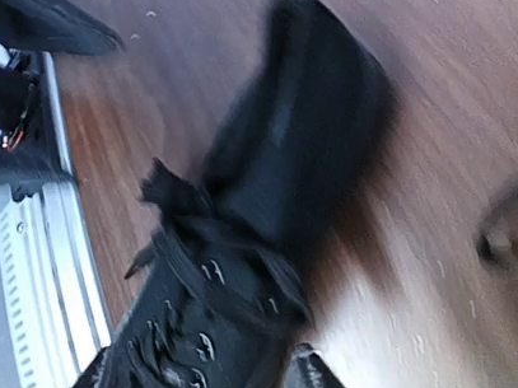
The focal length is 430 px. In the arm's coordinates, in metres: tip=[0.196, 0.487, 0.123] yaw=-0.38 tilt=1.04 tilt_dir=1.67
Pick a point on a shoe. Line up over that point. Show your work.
Shoe: pixel (190, 367)
Spot straight below the gripper: (356, 340)
Offset right in the image ≈ -0.058 m
Offset up in the image ≈ -0.007 m
Image right, in the arm's axes = (cos(yaw), sin(yaw)) = (cos(-0.38), sin(-0.38)) = (0.929, -0.371)
Image up, in the arm's axes = (-sin(yaw), cos(yaw)) = (0.371, 0.929)
Move = offset right * image right + offset up * image up = -0.058 * (0.929, -0.371) + (-0.007) * (0.371, 0.929) = (-0.056, 0.015) m
Target = tip + move = (0.196, 0.487) + (-0.056, 0.015) = (0.140, 0.502) m
Distance to move = sqrt((-0.056)^2 + 0.015^2) = 0.058 m
Lined up before moving (within 0.02 m)? 0.058 >= 0.02, so no
